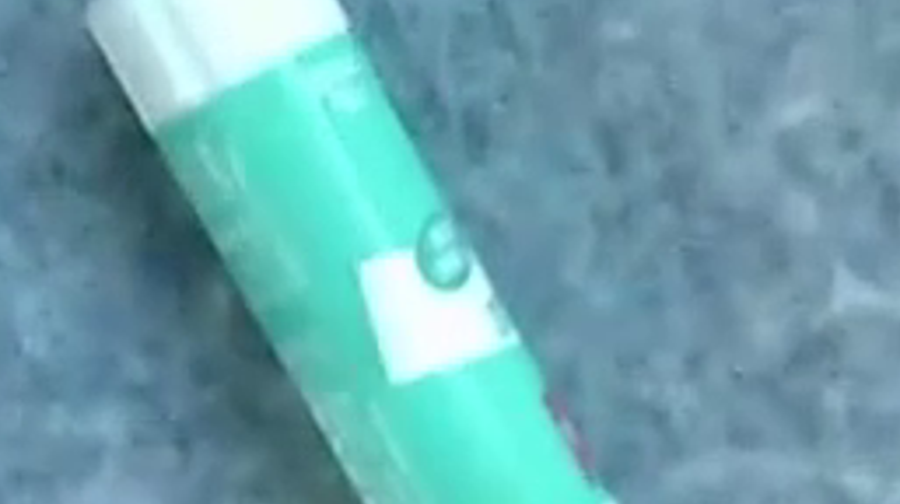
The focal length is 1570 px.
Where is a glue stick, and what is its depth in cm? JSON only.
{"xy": [372, 348], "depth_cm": 12.4}
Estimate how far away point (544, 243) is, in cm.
13.8
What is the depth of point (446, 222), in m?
0.127
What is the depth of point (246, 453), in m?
0.139
